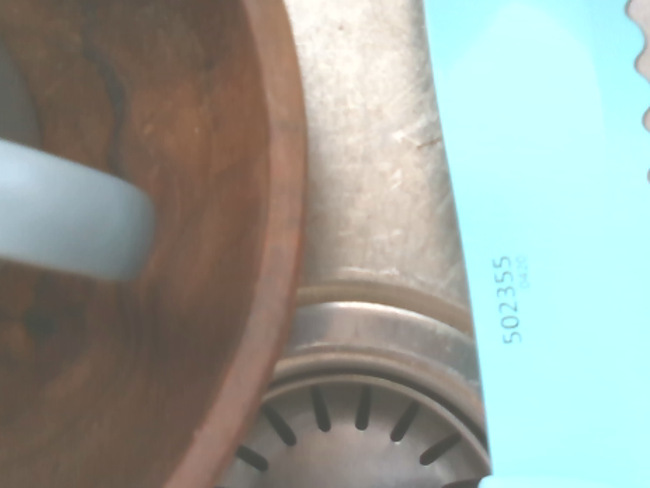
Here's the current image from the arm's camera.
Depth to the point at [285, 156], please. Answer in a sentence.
From the viewpoint of this photo, the point at [285, 156] is 12.9 centimetres away.

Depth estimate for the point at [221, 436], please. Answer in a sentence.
The distance from the camera to the point at [221, 436] is 12.8 centimetres.

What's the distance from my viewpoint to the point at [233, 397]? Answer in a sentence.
The z-distance from the camera to the point at [233, 397] is 12.8 centimetres.

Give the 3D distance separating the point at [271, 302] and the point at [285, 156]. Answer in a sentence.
The point at [271, 302] and the point at [285, 156] sit about 2.2 centimetres from each other.

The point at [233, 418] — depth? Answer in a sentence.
The point at [233, 418] is at a depth of 12.8 centimetres.

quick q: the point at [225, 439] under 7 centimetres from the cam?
no

